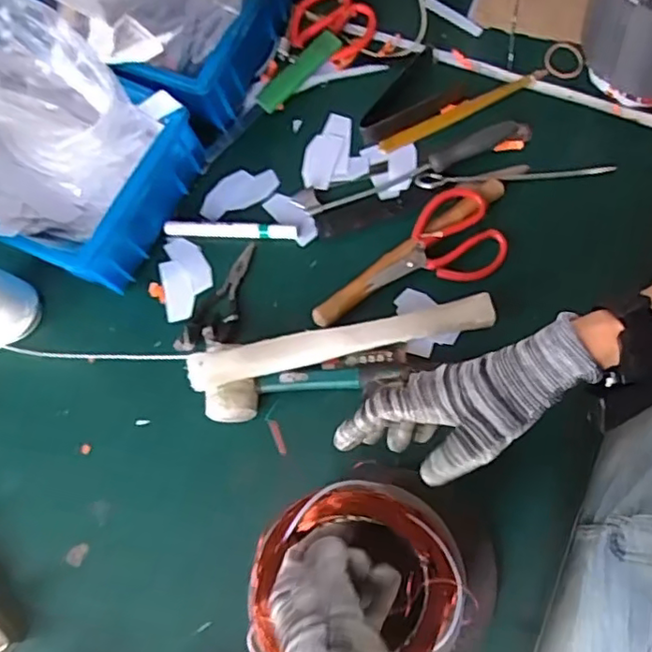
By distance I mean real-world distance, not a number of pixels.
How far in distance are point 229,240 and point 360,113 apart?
21.4cm

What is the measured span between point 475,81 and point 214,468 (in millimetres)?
522

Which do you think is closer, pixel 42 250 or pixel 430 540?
pixel 430 540

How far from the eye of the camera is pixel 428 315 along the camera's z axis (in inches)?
24.02

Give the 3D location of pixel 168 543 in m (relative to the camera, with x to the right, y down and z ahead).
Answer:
(-0.149, 0.216, 0.613)

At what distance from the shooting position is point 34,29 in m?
0.681

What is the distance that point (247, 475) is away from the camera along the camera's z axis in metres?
0.614

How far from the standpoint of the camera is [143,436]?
65.5cm

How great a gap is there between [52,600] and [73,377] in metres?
0.219

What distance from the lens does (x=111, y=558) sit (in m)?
0.619

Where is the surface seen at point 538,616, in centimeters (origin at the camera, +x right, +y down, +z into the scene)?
(20.2, 27.9, 52.5)

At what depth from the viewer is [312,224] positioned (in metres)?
0.699

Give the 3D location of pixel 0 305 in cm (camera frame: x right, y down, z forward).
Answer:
(-31.4, -1.2, 69.4)

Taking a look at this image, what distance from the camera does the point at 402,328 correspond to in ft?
1.992

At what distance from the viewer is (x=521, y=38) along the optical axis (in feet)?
2.347

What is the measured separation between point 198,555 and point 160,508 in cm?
6.3

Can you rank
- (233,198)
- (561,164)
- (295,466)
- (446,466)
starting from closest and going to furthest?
1. (446,466)
2. (295,466)
3. (561,164)
4. (233,198)

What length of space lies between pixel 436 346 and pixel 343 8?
432 millimetres

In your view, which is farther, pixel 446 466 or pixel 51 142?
pixel 51 142

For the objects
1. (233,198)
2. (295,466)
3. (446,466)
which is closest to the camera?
(446,466)

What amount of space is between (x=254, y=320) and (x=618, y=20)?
472mm

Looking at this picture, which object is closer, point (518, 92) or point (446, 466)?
point (446, 466)

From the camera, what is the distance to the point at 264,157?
2.487ft
